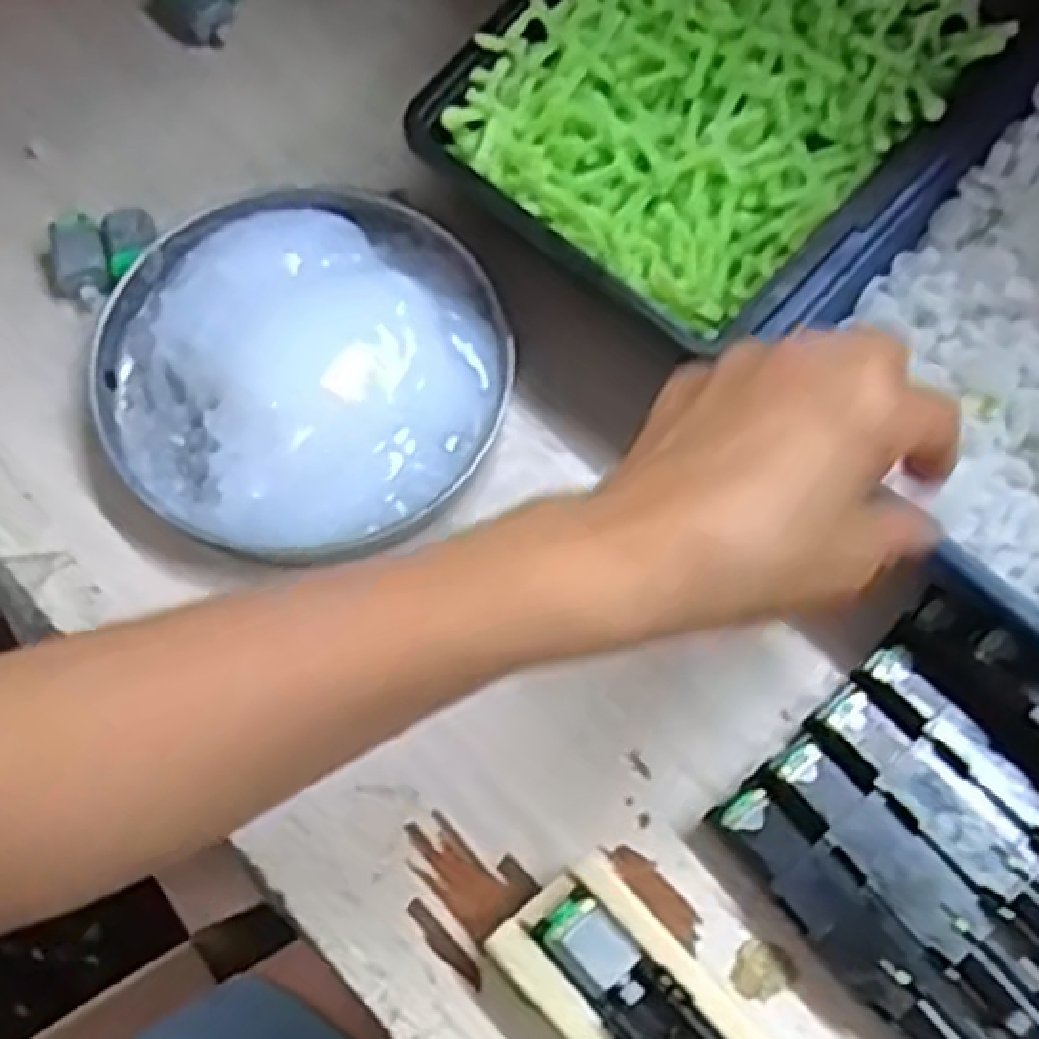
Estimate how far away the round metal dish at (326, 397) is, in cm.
42.7
